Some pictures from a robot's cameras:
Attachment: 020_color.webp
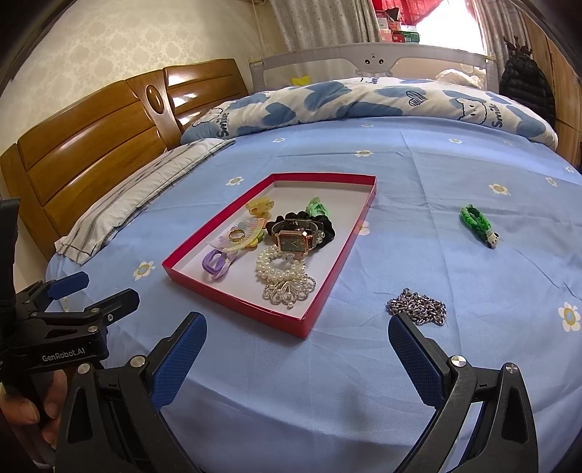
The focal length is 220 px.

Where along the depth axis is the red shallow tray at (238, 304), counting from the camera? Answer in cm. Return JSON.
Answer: {"result_cm": 19.2}
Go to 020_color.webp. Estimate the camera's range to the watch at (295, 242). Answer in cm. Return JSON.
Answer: {"result_cm": 23.2}
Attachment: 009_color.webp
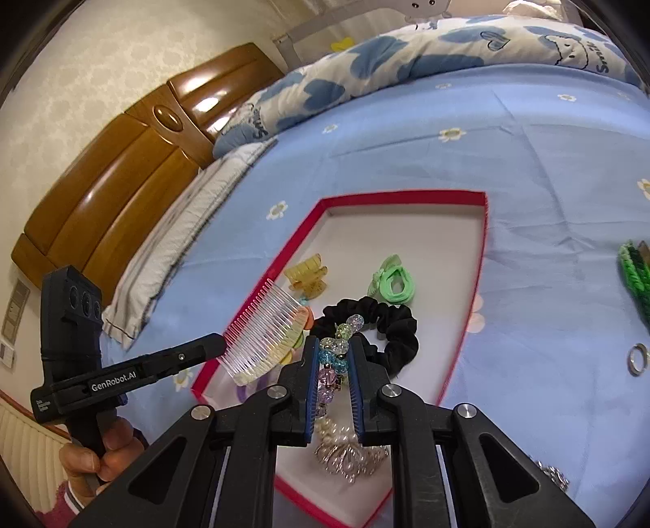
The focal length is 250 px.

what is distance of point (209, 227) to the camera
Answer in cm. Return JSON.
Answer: {"result_cm": 55.5}
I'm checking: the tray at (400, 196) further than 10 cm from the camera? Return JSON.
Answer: {"result": true}
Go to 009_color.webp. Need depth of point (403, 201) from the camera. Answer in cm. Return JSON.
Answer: {"result_cm": 25.8}
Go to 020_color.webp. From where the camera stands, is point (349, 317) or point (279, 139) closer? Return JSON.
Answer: {"result": "point (349, 317)"}
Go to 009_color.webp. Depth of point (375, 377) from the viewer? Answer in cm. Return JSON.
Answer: {"result_cm": 8.8}
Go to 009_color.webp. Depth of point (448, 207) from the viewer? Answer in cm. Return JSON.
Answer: {"result_cm": 22.8}
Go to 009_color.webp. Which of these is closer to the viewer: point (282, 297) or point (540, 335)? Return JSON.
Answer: {"result": "point (540, 335)"}
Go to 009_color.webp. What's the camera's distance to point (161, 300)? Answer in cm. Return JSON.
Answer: {"result_cm": 46.8}
